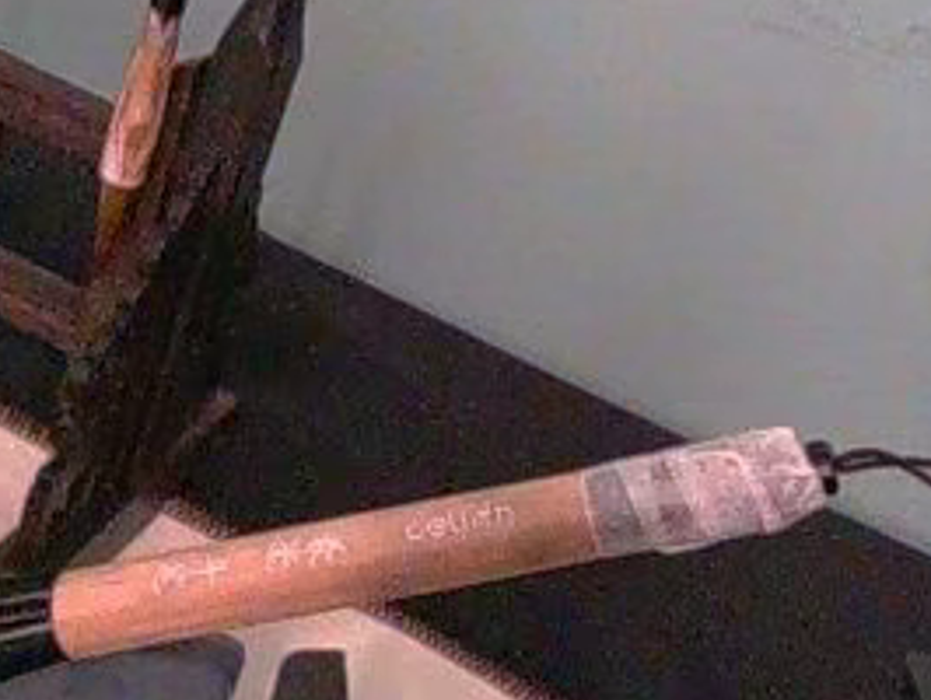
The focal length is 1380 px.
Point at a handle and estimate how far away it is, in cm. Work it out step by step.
Location: (747, 484)
Edge pixels: (52, 626), (817, 471)
Size in the image = √((817 - 52)² + (626 - 471)²) = 781 px
Real size ≈ 11.5 cm
Depth = focal length · real size / size in the image = 1380 · 11.5 / 781 = 20.3 cm
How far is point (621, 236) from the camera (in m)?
0.464
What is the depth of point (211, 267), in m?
0.297
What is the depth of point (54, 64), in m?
0.501
